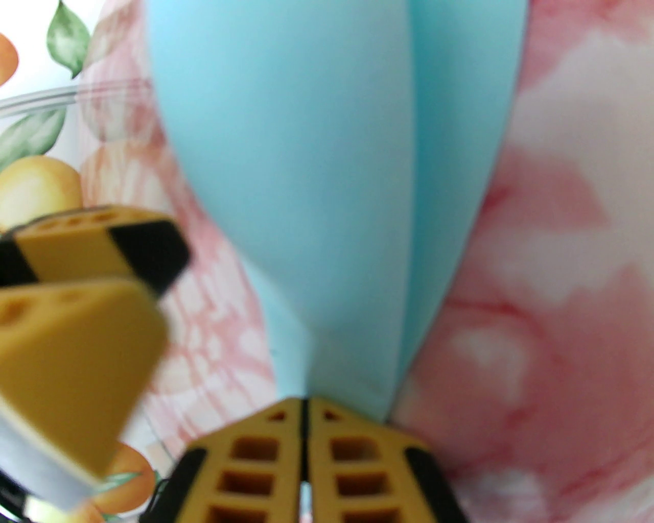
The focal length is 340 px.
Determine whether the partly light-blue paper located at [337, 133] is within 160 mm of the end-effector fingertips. Yes.
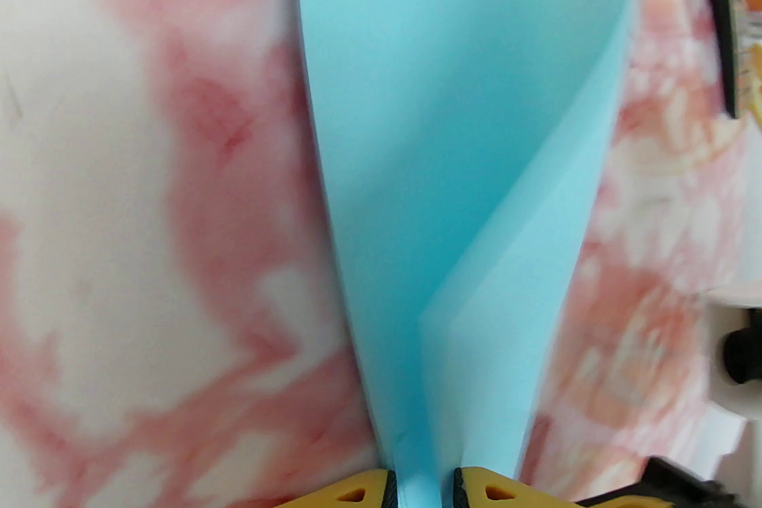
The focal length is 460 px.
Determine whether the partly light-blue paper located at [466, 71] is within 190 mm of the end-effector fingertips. Yes.
